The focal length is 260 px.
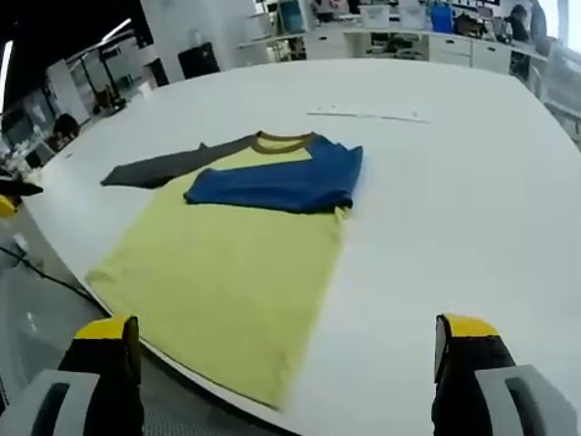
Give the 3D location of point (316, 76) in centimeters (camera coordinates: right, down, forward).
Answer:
(9.2, -49.2, 81.0)

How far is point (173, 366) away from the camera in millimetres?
230

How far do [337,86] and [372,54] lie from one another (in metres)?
3.94

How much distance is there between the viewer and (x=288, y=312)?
25.7 cm

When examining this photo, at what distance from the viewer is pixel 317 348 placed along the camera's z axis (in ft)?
0.74

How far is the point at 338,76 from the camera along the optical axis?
2.552 ft

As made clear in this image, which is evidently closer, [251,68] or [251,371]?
[251,371]

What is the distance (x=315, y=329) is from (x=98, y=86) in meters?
6.67

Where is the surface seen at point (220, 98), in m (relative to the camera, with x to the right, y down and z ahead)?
(-0.251, -0.427, 0.841)

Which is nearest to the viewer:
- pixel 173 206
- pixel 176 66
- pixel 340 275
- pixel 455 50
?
pixel 340 275

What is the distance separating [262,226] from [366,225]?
0.14m

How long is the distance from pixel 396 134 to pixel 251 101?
1.558 feet

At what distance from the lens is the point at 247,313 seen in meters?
0.26

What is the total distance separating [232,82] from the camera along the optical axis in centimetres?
97.8

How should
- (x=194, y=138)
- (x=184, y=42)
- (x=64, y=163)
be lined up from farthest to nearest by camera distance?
1. (x=184, y=42)
2. (x=64, y=163)
3. (x=194, y=138)

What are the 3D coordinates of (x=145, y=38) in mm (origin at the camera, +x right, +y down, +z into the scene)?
(-1986, -2436, 2515)

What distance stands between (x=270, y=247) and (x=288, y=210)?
66mm

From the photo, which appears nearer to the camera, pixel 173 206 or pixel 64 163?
pixel 173 206

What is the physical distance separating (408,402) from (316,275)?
168 millimetres

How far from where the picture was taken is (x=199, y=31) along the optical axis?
227.0cm

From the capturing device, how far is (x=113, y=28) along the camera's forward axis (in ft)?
11.51

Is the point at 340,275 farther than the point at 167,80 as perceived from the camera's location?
No

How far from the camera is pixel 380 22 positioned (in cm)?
172.8
